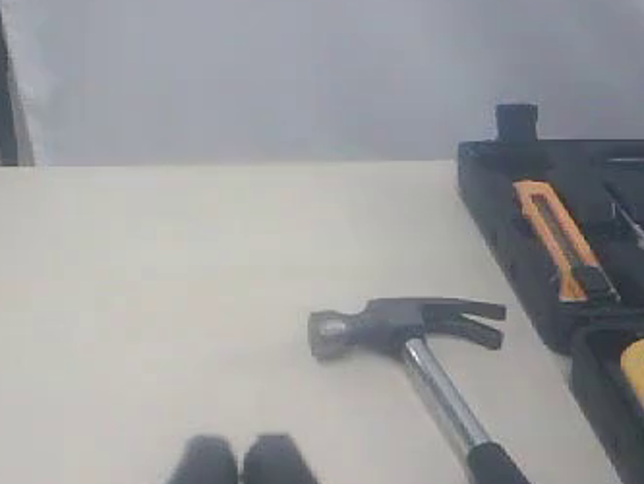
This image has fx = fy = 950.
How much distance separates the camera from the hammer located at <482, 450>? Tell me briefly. I'd say 41.2 centimeters.
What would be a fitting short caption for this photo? Tools on a pale work surface
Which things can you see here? There's a claw hammer, a black tool case holding an orange utility knife and other items, a pale tabletop, and two dark gripper tips at the bottom edge.
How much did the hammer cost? The photo doesn't show a price, so I can't tell what the hammer cost.
